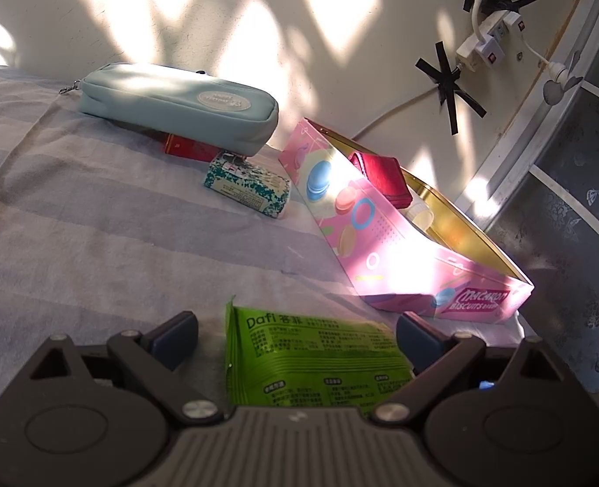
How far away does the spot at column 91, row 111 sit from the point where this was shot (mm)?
265 millimeters, roughly.
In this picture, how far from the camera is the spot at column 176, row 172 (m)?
Estimated at 0.269 meters.
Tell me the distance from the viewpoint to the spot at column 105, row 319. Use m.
Roughly 0.130 meters from the viewpoint.
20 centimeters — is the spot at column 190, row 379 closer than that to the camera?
yep
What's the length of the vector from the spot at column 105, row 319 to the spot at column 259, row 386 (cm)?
It's about 7.8 centimeters.
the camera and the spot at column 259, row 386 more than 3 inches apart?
yep
